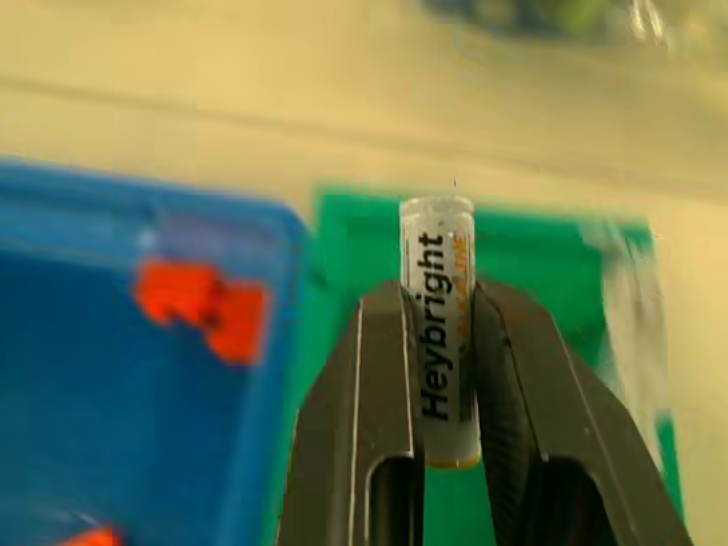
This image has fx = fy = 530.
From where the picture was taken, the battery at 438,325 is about 8.7 cm away.
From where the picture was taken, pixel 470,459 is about 8.7 cm away.
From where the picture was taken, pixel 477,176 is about 27.6 cm away.
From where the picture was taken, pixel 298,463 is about 5.9 cm away.
